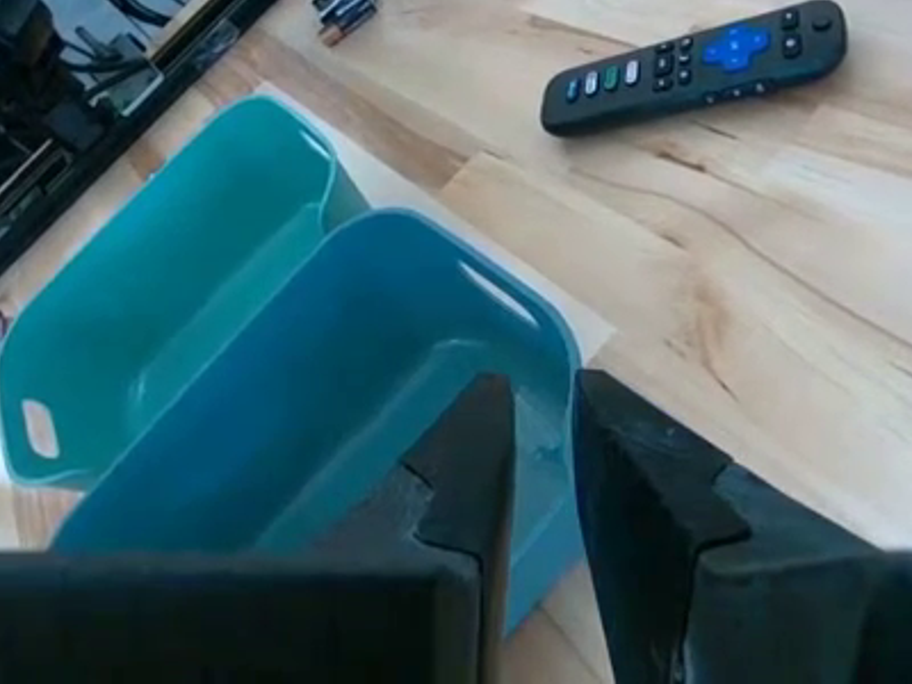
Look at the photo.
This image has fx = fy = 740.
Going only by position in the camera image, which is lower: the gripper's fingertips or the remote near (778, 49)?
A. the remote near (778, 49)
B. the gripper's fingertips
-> B.
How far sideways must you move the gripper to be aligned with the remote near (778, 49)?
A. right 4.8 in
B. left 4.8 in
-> A.
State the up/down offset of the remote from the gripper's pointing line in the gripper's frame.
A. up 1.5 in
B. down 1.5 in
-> A.
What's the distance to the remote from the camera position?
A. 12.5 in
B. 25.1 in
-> A.
